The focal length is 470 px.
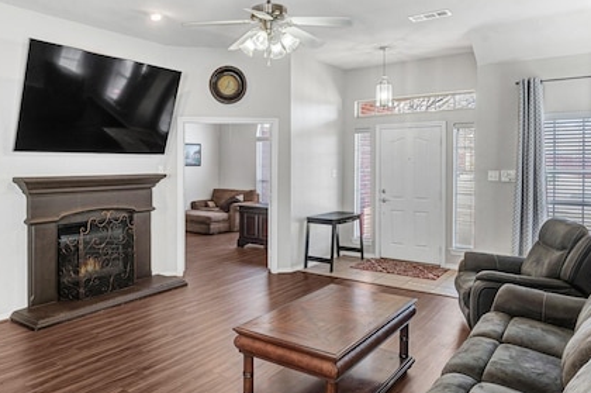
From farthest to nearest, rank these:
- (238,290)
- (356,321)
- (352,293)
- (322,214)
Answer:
(322,214)
(238,290)
(352,293)
(356,321)

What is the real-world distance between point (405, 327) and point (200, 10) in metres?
3.21

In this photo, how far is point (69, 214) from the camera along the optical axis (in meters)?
4.48

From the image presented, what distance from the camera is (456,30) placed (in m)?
5.23

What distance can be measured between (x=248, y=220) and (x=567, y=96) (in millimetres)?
4716

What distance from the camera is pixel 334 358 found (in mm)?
2421

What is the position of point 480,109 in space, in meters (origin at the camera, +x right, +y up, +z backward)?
(2.19, 1.05, -5.83)

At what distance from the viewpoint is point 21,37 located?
4.08m

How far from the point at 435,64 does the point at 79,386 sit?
5.73 m

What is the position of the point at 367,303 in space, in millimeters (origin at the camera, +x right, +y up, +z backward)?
(476, -716, -3290)

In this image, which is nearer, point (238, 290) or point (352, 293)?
point (352, 293)

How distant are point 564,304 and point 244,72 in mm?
4219

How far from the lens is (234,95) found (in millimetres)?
5828

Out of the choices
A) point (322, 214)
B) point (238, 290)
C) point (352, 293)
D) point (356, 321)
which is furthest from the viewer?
point (322, 214)

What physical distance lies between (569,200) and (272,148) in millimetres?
3394

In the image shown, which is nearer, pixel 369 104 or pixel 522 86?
pixel 522 86

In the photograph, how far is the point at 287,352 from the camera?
257 centimetres

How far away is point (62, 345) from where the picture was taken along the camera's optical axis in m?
3.59

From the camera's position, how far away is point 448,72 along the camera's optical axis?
6.49 m

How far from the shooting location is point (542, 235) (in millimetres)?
4167

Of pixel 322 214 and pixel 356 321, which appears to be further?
pixel 322 214

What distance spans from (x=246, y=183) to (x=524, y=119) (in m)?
6.11

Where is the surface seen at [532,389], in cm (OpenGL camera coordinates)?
(103, -84, -224)
